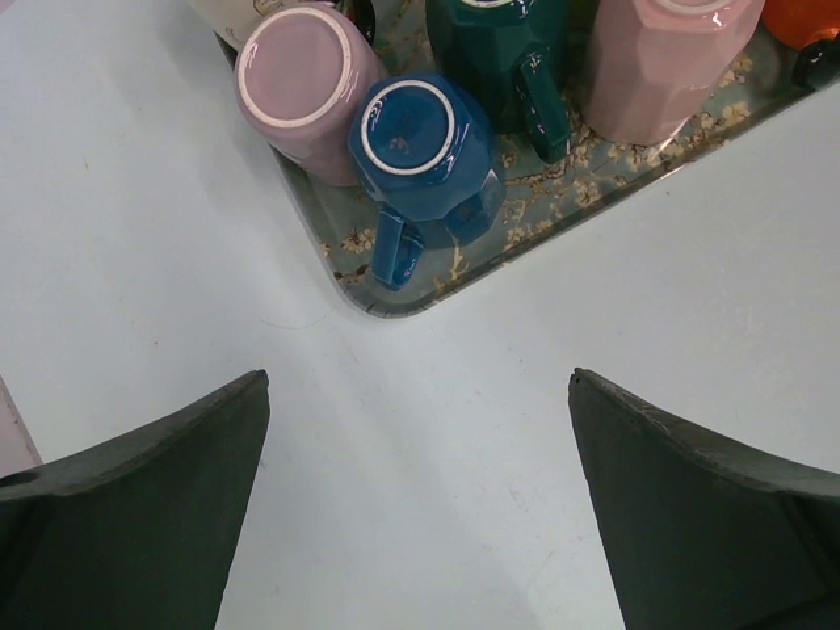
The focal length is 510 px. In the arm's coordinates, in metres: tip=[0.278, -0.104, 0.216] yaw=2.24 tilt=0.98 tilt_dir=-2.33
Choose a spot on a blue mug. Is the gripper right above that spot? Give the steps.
Blue mug: pixel (421, 141)
Where the gripper would land: (487, 368)
Error right in the picture ≈ -0.018 m
Error up in the picture ≈ 0.111 m
Picture right, in the arm's axes = (cos(yaw), sin(yaw)) = (cos(2.24), sin(2.24)) = (-0.620, 0.784)
Picture up, in the arm's axes = (-sin(yaw), cos(yaw)) = (-0.784, -0.620)
Move = error right · picture right + error up · picture up = -0.018 · (-0.620, 0.784) + 0.111 · (-0.784, -0.620) = (-0.076, -0.083) m
Target = tip + move = (0.278, -0.104) + (-0.076, -0.083) = (0.202, -0.187) m
Length of the move = √((-0.076)² + (-0.083)²) = 0.113 m
Lined up (within 0.02 m)? 0.113 ≥ 0.02, so no
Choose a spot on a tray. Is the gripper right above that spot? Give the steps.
Tray: pixel (553, 197)
Where the gripper would land: (487, 368)
Error right in the picture ≈ 0.047 m
Error up in the picture ≈ 0.114 m
Picture right, in the arm's axes = (cos(yaw), sin(yaw)) = (cos(2.24), sin(2.24)) = (-0.620, 0.784)
Picture up, in the arm's axes = (-sin(yaw), cos(yaw)) = (-0.784, -0.620)
Move = error right · picture right + error up · picture up = 0.047 · (-0.620, 0.784) + 0.114 · (-0.784, -0.620) = (-0.119, -0.034) m
Target = tip + move = (0.278, -0.104) + (-0.119, -0.034) = (0.159, -0.138) m
Length of the move = √((-0.119)² + (-0.034)²) = 0.124 m
Lined up (within 0.02 m)? 0.124 ≥ 0.02, so no
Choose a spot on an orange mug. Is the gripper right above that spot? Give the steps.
Orange mug: pixel (806, 25)
Where the gripper would land: (487, 368)
Error right in the picture ≈ 0.192 m
Error up in the picture ≈ 0.198 m
Picture right, in the arm's axes = (cos(yaw), sin(yaw)) = (cos(2.24), sin(2.24)) = (-0.620, 0.784)
Picture up, in the arm's axes = (-sin(yaw), cos(yaw)) = (-0.784, -0.620)
Move = error right · picture right + error up · picture up = 0.192 · (-0.620, 0.784) + 0.198 · (-0.784, -0.620) = (-0.274, 0.028) m
Target = tip + move = (0.278, -0.104) + (-0.274, 0.028) = (0.004, -0.076) m
Length of the move = √((-0.274)² + 0.028²) = 0.275 m
Lined up (within 0.02 m)? 0.275 ≥ 0.02, so no
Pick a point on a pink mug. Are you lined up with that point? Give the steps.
Pink mug: pixel (307, 68)
Where the gripper would land: (487, 368)
Error right in the picture ≈ -0.090 m
Error up in the picture ≈ 0.172 m
Picture right, in the arm's axes = (cos(yaw), sin(yaw)) = (cos(2.24), sin(2.24)) = (-0.620, 0.784)
Picture up, in the arm's axes = (-sin(yaw), cos(yaw)) = (-0.784, -0.620)
Move = error right · picture right + error up · picture up = -0.090 · (-0.620, 0.784) + 0.172 · (-0.784, -0.620) = (-0.079, -0.177) m
Target = tip + move = (0.278, -0.104) + (-0.079, -0.177) = (0.199, -0.281) m
Length of the move = √((-0.079)² + (-0.177)²) = 0.194 m
Lined up (within 0.02 m)? 0.194 ≥ 0.02, so no
